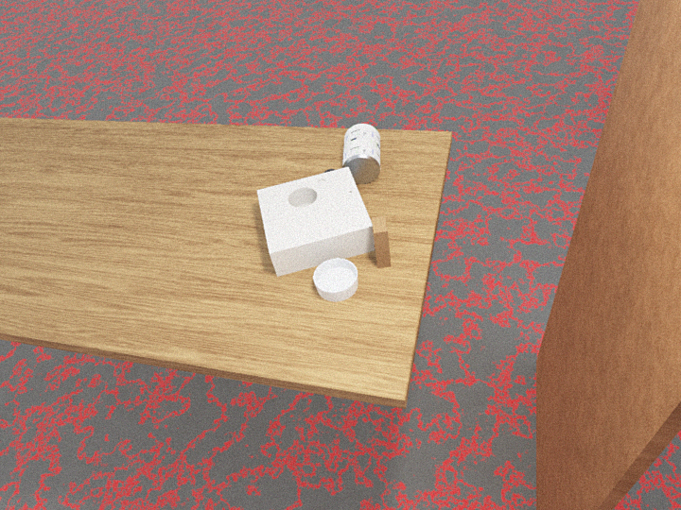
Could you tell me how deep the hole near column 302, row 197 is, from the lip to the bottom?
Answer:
4.0 cm
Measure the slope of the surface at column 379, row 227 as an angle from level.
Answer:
2 degrees
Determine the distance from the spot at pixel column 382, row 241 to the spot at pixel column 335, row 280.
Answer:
10.6 cm
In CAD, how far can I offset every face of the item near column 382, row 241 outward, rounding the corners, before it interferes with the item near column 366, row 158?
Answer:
18.3 cm
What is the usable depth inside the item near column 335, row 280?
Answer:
2.0 cm
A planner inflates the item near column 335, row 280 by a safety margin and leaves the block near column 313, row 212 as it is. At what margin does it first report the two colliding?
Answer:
1.8 cm
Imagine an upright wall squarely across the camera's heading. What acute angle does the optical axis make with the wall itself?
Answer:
43 degrees
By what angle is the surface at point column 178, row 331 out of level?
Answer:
0 degrees
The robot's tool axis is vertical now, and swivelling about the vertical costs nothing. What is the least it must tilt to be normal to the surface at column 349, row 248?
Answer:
90 degrees
